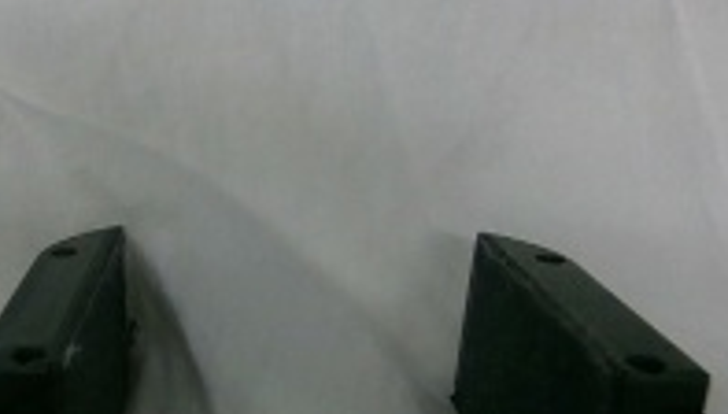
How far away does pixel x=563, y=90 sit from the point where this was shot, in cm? approximately 14.6 cm
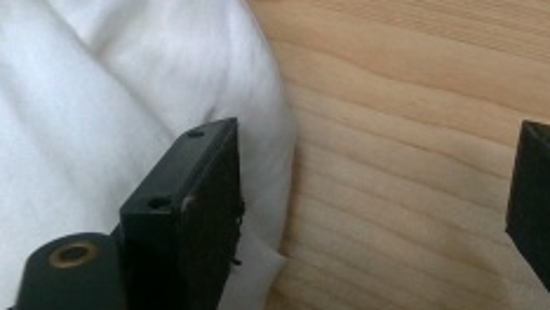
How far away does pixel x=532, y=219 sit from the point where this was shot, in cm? approximately 8.8 cm
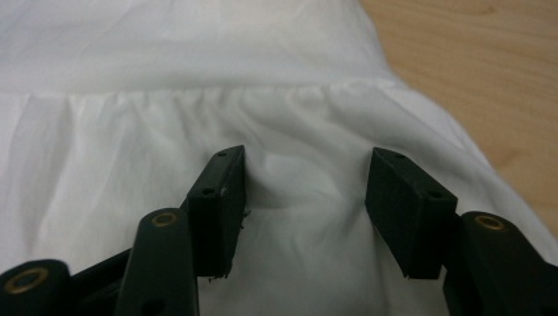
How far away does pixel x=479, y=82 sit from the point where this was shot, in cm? approximately 14.9 cm
